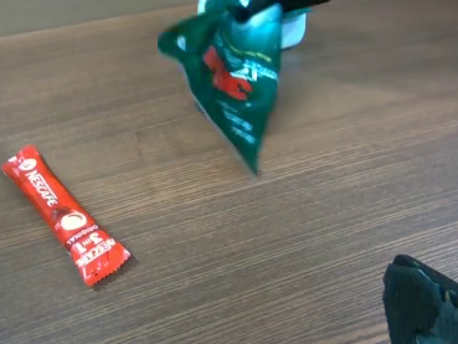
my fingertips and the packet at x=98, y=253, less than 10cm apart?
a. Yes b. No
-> b.
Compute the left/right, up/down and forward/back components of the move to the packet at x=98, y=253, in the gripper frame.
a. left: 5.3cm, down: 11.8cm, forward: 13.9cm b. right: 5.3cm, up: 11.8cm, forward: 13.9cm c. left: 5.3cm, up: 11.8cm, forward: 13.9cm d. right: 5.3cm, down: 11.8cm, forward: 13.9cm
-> a.
